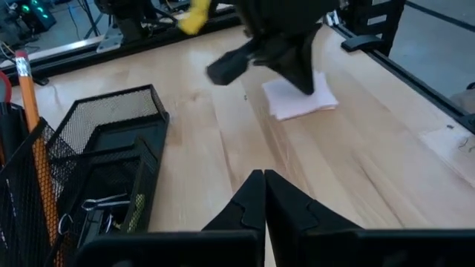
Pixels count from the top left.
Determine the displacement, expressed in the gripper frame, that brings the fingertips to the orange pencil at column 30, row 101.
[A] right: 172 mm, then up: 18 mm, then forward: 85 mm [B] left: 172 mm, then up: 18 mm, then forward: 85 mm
[B]
